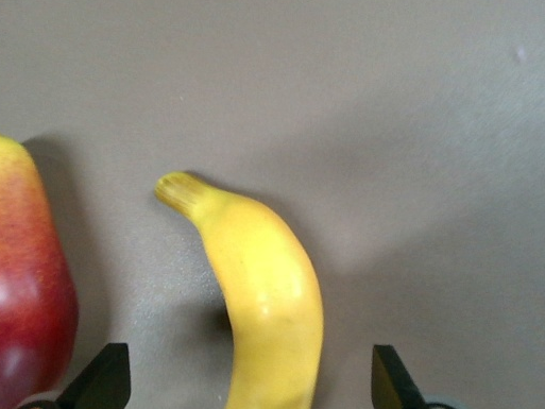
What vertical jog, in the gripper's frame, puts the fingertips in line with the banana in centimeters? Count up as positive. 3.9
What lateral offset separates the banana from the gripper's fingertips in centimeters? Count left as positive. -0.6
